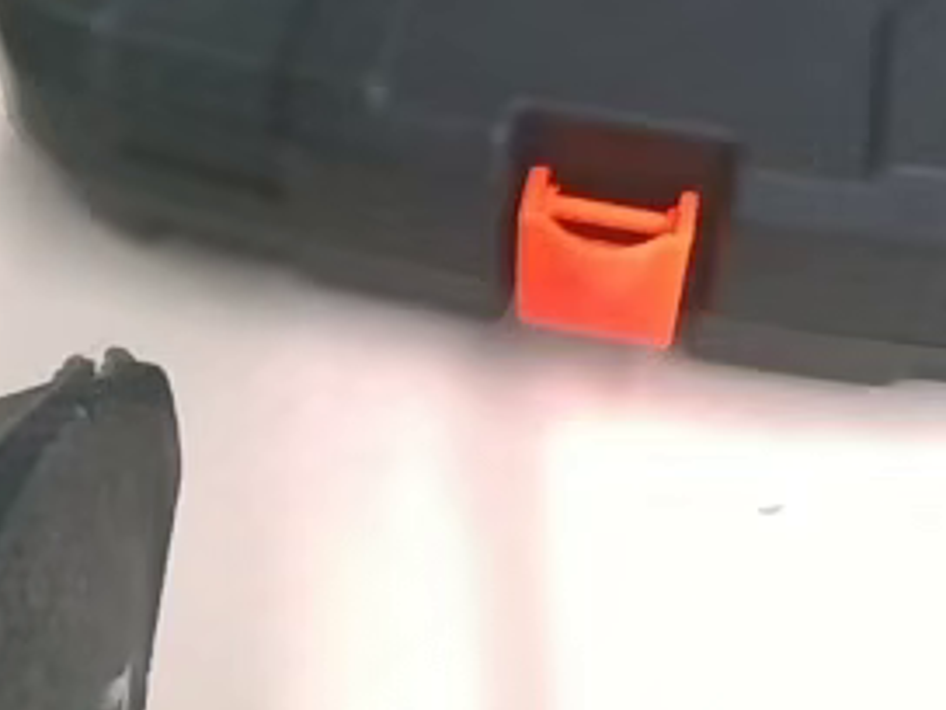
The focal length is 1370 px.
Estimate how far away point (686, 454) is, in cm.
25.5
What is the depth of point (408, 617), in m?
0.241
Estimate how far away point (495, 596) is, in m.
0.243
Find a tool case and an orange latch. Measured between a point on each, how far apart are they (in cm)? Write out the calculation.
Tool case: pixel (749, 26), depth ≈ 22.8 cm
Orange latch: pixel (599, 262), depth ≈ 22.4 cm
Offset in the image plane ≈ 4.7 cm
Depth offset = 22.8 − 22.4 = 0.4 cm
Total distance = √(offset in the image plane² + depth offset²) = √(4.7² + 0.4²) = 4.7 cm
